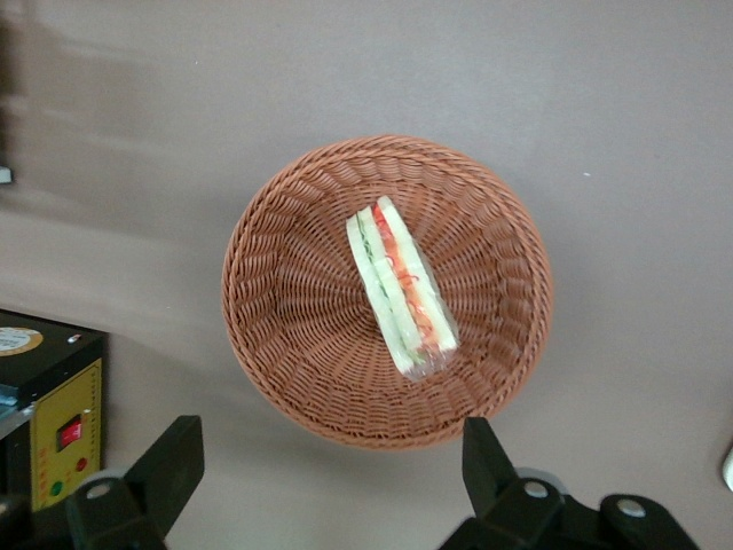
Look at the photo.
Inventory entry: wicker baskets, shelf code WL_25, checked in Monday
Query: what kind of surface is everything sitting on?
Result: It's a plain, smooth grey surface.
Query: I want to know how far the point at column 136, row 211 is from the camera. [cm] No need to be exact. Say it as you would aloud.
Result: Forty-four centimetres.
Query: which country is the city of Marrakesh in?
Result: Morocco
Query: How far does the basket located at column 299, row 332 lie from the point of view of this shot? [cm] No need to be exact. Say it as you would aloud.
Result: Forty-six centimetres.
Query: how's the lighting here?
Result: Soft and a bit dim, with faint shadows
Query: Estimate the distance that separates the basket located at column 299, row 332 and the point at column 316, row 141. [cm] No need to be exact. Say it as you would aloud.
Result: Nineteen centimetres.
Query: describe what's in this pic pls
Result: A wrapped sandwich lies in a round woven basket on a grey surface, with a black and yellow box at the left and dark gripper parts along the bottom edge.
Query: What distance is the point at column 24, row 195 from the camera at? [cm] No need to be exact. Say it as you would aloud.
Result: Forty-five centimetres.
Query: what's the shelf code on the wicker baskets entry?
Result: The shelf code is WL_25.
